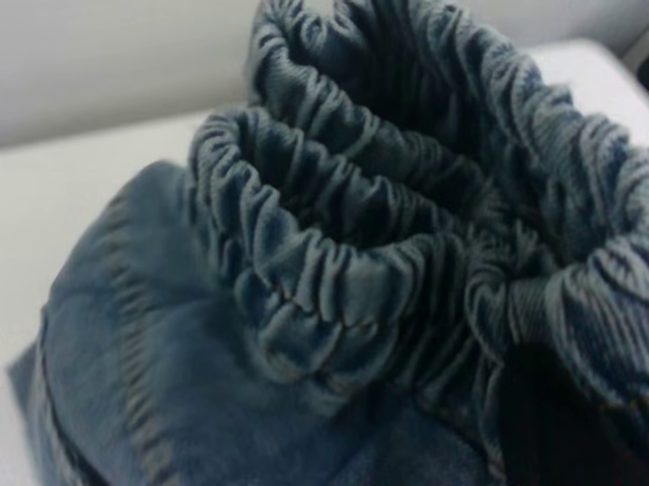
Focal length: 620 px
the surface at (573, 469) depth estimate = 3 in
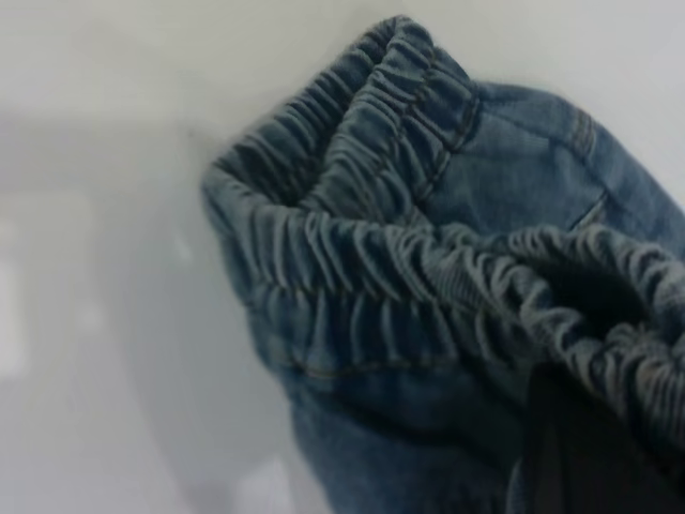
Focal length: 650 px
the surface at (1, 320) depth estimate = 7 in
